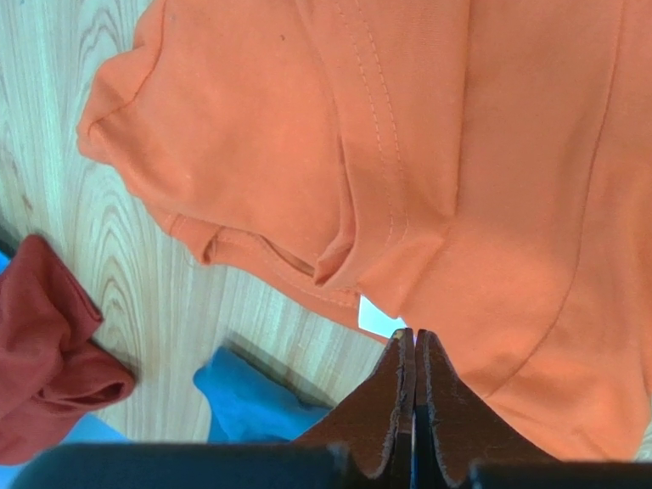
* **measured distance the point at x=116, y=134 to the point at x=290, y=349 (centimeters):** 13.3
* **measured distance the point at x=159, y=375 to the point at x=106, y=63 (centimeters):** 20.8
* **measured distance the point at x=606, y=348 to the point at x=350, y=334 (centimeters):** 12.6
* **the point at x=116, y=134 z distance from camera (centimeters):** 25.2
